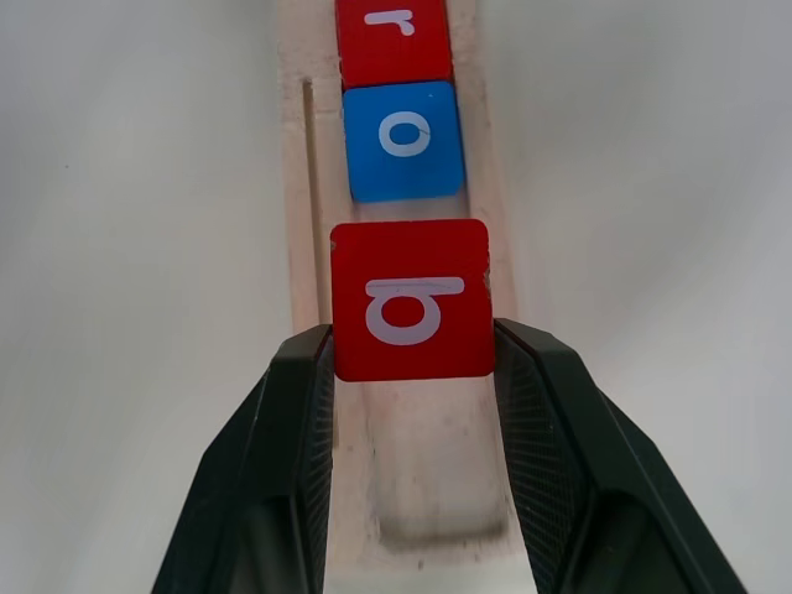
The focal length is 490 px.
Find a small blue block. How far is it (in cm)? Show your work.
Location: (402, 126)
Endpoints: (398, 84), (408, 198)
Span in pixels = √((408 − 398)² + (198 − 84)²) = 114 px
Actual span ≈ 3.2 cm
Depth = focal length × actual span / span in pixels = 490 × 3.2 / 114 = 13.8 cm
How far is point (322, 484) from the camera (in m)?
0.072
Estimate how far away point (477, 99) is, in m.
0.139
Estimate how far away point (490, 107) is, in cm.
14.4
